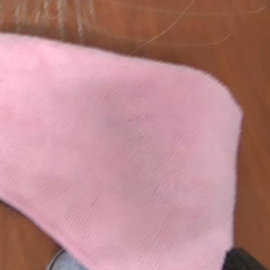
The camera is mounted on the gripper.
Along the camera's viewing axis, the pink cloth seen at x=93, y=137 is 0.222 m out.
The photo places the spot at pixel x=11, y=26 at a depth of 0.272 m.
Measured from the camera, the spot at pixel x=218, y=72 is 0.292 m away.
